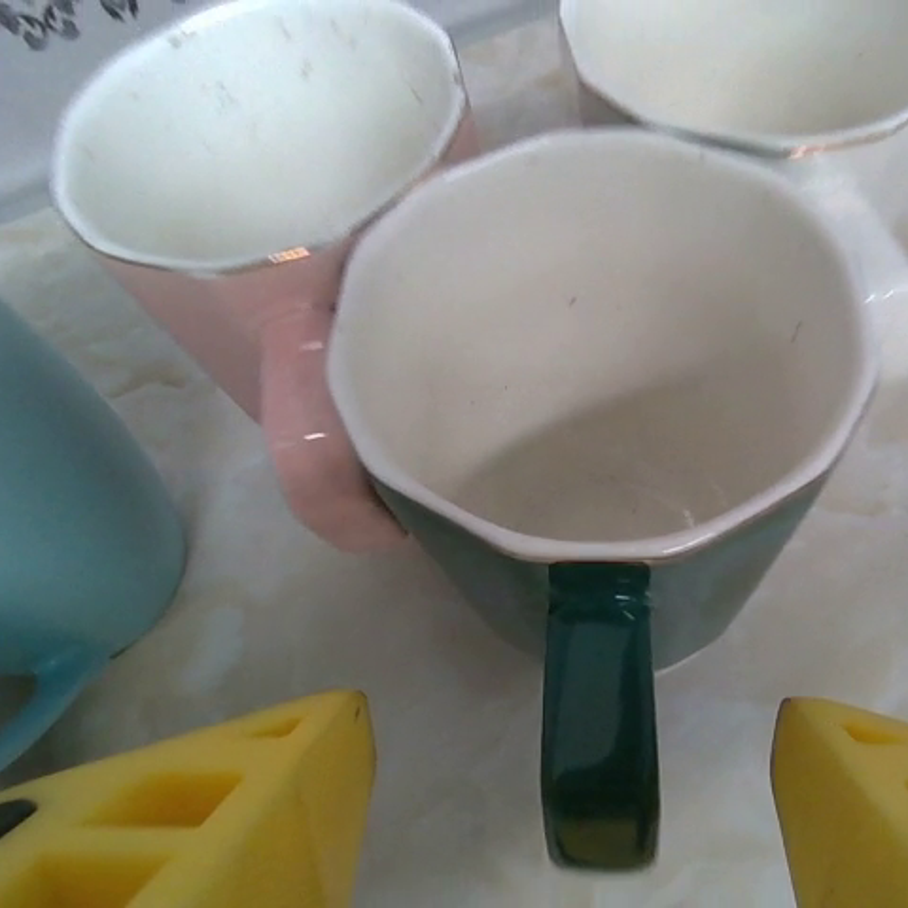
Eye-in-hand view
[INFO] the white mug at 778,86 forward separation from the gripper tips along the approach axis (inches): 5
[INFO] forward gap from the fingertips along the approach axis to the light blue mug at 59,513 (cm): 7
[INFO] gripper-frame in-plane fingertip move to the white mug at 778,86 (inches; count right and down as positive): (+2, -3)
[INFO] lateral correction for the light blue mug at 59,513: left
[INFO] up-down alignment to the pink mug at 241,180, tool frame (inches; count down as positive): -2
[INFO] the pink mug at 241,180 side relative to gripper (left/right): left
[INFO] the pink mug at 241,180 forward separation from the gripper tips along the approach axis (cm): 11
